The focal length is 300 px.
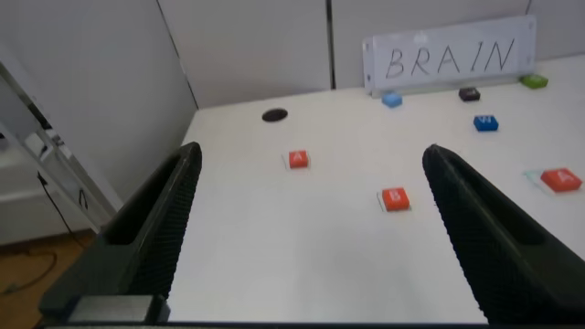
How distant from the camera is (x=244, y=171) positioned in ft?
1.731

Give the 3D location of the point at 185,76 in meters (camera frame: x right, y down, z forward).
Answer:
(-0.259, -0.222, 0.749)

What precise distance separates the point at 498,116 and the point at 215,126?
0.568 m

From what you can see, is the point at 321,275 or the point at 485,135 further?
the point at 485,135

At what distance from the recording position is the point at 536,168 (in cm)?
43.5

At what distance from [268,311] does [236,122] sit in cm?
43.4

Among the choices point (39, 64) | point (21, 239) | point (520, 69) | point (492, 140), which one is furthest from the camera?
point (21, 239)

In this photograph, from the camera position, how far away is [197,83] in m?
0.726

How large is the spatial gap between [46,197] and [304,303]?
1.394 meters

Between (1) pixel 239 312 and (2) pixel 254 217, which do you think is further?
(2) pixel 254 217

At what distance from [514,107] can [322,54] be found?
0.393 meters

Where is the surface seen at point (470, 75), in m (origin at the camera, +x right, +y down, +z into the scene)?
(0.394, -0.189, 0.629)

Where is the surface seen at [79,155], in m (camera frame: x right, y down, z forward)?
(-0.340, -0.013, 0.479)

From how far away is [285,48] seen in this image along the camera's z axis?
655 mm

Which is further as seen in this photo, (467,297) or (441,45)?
(441,45)

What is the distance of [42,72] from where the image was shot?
1.357 ft

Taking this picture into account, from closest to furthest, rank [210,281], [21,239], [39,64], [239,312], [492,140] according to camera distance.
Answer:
[239,312] → [210,281] → [39,64] → [492,140] → [21,239]

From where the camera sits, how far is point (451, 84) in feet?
2.079

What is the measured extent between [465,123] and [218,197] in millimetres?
462

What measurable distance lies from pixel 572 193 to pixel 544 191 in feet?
0.102

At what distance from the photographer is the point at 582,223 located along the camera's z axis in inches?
14.10

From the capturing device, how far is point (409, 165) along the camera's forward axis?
477 millimetres

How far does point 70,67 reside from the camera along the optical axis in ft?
1.493
